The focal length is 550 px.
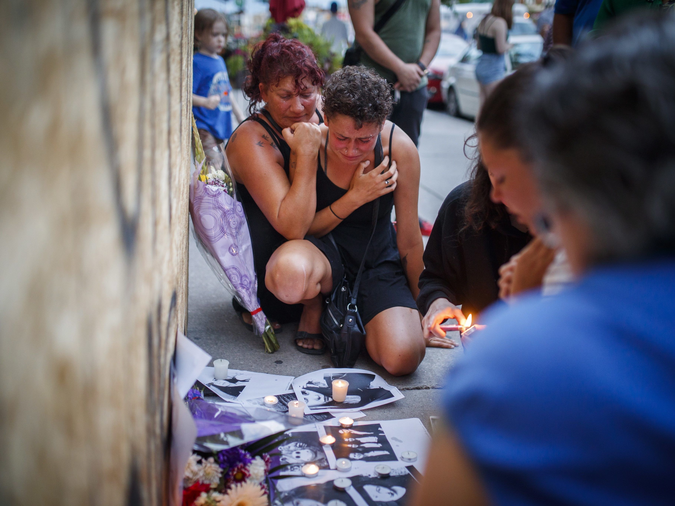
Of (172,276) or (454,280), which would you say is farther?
(454,280)

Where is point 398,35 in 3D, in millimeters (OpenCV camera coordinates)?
(402, -1439, 3629)

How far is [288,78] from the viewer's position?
2.55m

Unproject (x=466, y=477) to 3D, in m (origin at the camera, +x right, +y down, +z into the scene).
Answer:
(0.15, 0.26, 0.62)

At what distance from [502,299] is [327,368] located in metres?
1.02

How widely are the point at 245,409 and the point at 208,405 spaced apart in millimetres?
112

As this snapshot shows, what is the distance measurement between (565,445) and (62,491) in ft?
1.75

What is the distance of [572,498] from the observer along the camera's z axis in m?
0.57

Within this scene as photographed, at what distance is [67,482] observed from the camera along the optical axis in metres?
0.59

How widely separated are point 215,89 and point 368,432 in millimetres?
3102

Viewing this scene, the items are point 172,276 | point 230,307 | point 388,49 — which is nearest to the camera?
point 172,276

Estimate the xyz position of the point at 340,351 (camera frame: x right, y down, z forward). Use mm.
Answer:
(14, 426, 2369)

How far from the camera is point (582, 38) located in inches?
107

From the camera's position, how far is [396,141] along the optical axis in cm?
255

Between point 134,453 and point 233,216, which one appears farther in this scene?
point 233,216

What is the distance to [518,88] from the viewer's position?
1.22 meters

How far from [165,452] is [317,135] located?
1.58 meters

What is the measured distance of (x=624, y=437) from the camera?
21.7 inches

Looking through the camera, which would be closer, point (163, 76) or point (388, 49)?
point (163, 76)

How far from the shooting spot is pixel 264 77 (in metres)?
2.62

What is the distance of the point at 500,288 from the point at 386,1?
8.11 ft

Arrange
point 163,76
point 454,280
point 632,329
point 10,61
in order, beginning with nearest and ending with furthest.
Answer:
point 10,61, point 632,329, point 163,76, point 454,280

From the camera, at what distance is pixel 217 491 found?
1468 millimetres
